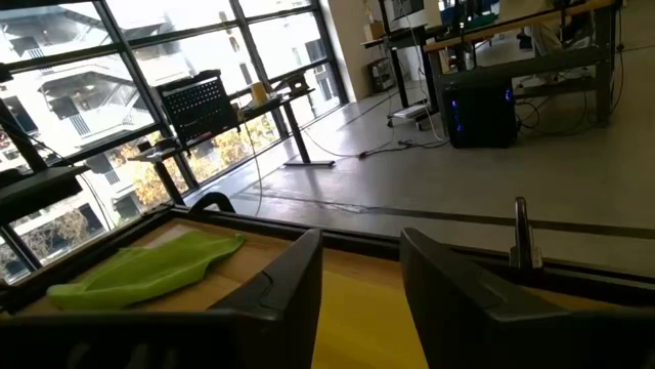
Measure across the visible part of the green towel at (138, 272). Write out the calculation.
Actual size ≈ 30.3 cm
Endpoints: (51, 300), (242, 240)
Size in the image = √((242 - 51)² + (300 - 240)²) = 200 px
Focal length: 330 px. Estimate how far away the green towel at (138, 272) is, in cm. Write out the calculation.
Distance = focal length · actual size / size in the image = 330 · 30.3 / 200 = 50.0 cm
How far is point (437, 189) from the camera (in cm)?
231.1
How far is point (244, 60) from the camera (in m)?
4.402
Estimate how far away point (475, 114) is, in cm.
272.0
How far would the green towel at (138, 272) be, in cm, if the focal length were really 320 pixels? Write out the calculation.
Distance = focal length · actual size / size in the image = 320 · 30.3 / 200 = 48.5 cm
